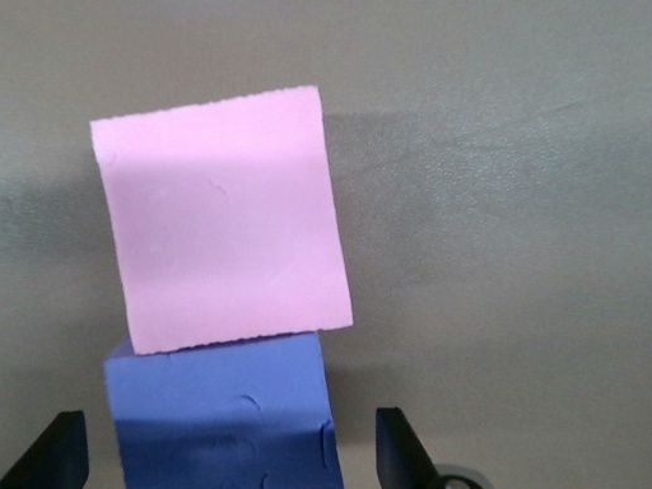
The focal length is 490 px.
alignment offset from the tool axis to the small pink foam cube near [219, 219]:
0.1 centimetres left, 6.8 centimetres up.
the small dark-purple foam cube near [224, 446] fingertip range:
3.6 centimetres.
